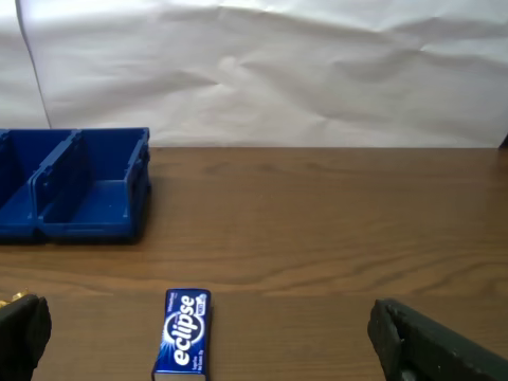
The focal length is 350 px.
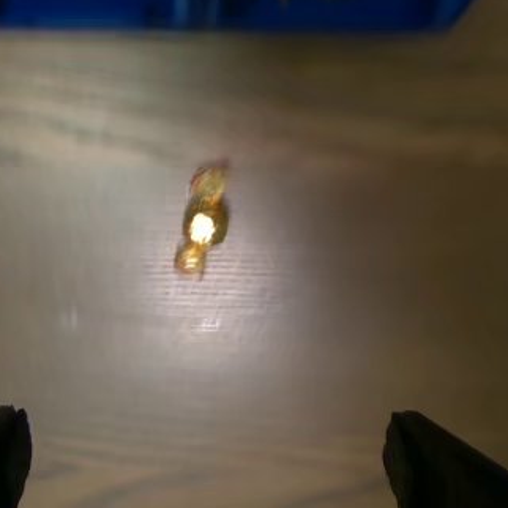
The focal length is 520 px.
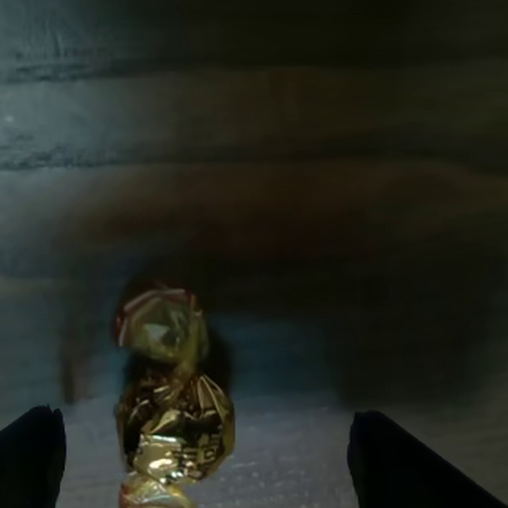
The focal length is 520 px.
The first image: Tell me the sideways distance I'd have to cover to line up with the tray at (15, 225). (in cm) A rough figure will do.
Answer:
21 cm left
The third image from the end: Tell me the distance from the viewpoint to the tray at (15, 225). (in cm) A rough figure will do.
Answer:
36 cm
